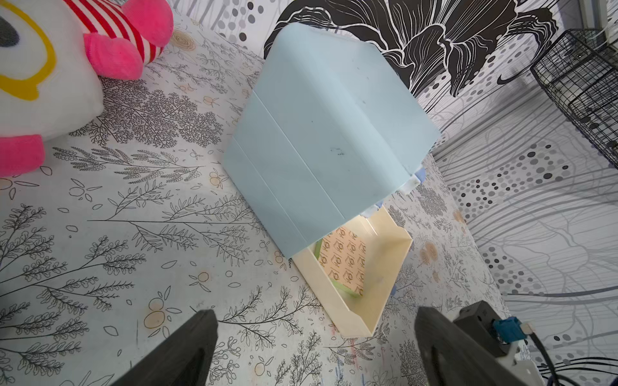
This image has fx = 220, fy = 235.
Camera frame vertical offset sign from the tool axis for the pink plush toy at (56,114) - Up.
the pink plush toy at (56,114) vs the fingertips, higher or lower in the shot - Higher.
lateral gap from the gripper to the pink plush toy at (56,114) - Left: 7 inches.
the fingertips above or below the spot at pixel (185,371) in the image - Above.
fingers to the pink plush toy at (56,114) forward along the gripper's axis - 4 inches.
